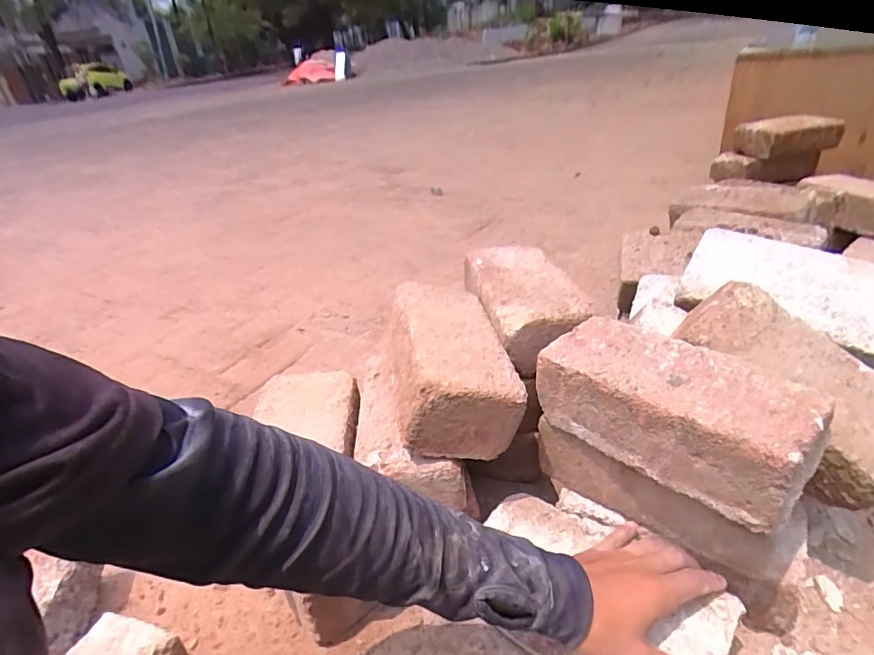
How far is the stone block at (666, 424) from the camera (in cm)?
42.3
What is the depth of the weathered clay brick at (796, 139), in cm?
107.7
